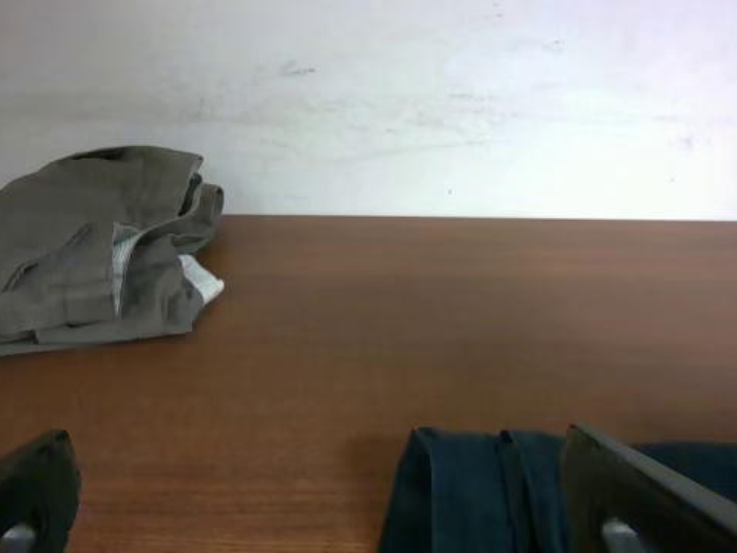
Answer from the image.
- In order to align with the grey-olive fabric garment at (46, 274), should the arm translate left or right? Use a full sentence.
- For alignment with the grey-olive fabric garment at (46, 274), the direction of travel is left.
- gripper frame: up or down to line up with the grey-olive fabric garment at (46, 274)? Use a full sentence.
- In the gripper's frame, pointing straight at the grey-olive fabric garment at (46, 274) requires the gripper to move down.
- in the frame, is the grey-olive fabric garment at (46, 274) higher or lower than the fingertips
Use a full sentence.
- In the frame, the grey-olive fabric garment at (46, 274) appears higher than the fingertips.
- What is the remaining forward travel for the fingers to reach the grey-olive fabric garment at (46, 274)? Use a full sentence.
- Ignoring sideways offset, the grey-olive fabric garment at (46, 274) is ahead of the fingertips along the tool axis by 28.5 centimeters.
